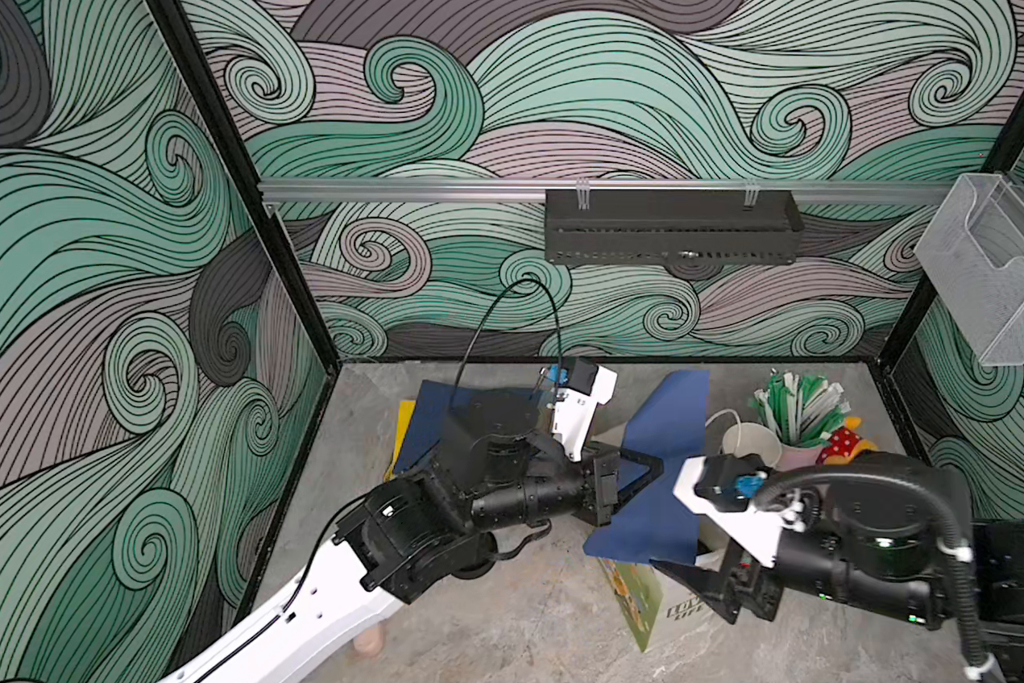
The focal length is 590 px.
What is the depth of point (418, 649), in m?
0.858
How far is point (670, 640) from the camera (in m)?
0.856
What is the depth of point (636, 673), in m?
0.835
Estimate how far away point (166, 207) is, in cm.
79.3
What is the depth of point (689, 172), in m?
0.968
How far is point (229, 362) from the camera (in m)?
0.933
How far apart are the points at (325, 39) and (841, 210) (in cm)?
85.1
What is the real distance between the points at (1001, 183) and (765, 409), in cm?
50.0
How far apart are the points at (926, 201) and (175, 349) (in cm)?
118.3
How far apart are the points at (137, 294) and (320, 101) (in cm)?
38.4
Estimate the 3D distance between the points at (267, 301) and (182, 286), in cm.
22.0
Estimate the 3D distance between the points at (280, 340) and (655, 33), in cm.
82.1
